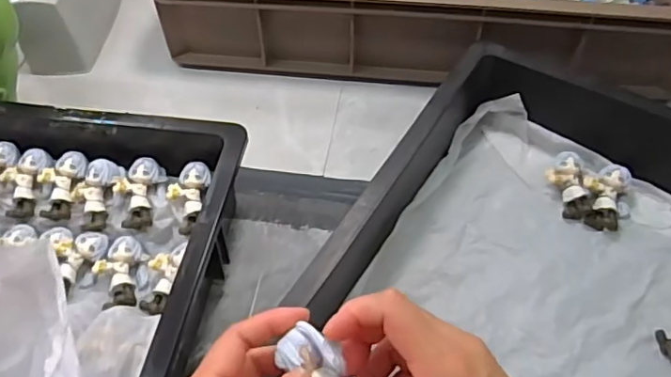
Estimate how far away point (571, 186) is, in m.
0.486
